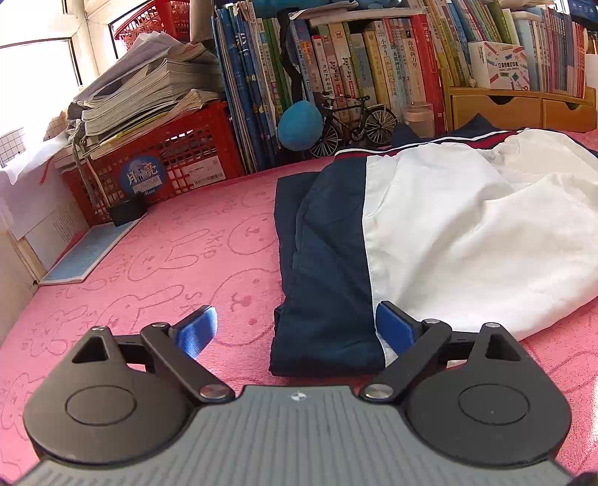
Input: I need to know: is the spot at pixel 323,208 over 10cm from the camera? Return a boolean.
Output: true
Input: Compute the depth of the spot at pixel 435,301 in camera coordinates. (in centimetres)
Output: 14.2cm
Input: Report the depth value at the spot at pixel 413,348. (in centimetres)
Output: 7.9cm
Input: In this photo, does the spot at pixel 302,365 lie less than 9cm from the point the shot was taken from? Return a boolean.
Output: false
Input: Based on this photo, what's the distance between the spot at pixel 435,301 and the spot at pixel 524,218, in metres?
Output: 0.090m
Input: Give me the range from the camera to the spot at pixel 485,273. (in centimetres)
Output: 14.0cm
